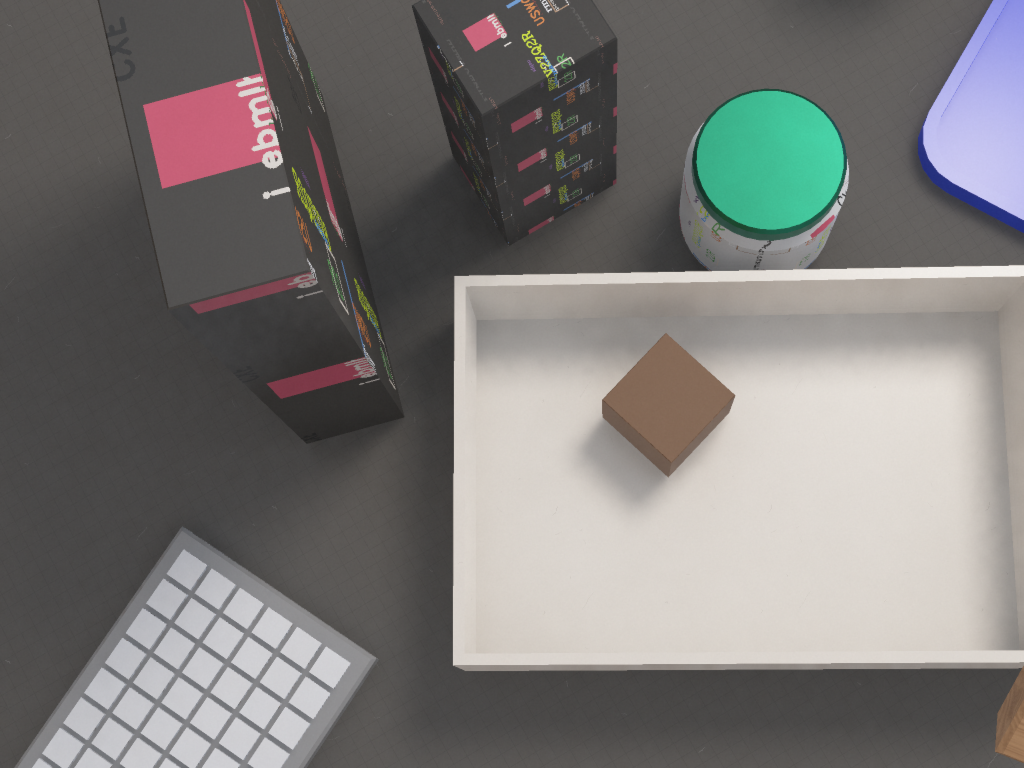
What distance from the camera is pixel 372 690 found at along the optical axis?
0.904 meters

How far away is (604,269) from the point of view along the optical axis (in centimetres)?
94.4

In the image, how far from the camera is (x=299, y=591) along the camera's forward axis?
91.7 centimetres

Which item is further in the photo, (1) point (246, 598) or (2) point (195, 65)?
(1) point (246, 598)

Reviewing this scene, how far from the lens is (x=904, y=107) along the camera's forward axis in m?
0.954

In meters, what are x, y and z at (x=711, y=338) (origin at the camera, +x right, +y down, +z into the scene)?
(0.111, -0.025, 0.930)

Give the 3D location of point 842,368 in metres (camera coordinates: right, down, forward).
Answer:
(0.182, -0.009, 0.922)

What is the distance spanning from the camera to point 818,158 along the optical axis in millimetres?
852

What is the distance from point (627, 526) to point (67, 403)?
1.061 ft

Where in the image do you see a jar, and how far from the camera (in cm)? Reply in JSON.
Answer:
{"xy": [763, 183], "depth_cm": 85.1}

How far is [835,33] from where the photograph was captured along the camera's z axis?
965 millimetres

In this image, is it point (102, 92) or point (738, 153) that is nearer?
point (738, 153)

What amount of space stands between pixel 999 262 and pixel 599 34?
0.305m

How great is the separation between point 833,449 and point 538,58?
29.1cm

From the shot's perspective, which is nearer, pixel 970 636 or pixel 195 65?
pixel 195 65

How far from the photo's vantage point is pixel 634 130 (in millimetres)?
960

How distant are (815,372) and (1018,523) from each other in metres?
0.134

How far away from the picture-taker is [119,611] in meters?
0.920
